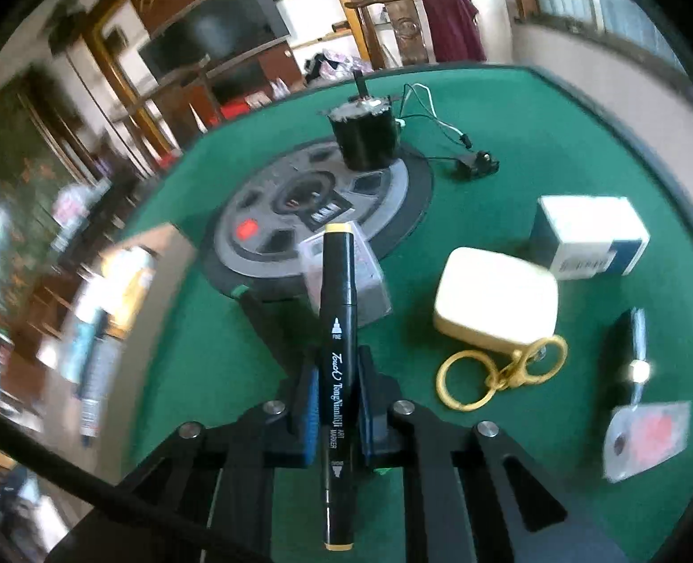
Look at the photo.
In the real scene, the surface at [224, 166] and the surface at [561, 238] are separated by 41 centimeters, point to point.
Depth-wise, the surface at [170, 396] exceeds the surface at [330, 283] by 5 centimeters.
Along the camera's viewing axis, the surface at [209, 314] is 19 centimeters out.
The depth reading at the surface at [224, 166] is 36 centimeters.
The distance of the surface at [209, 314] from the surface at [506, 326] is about 19 centimeters.
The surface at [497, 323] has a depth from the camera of 11 centimeters.
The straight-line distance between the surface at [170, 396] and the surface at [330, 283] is 15 centimeters.
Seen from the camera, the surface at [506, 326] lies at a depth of 10 centimeters.
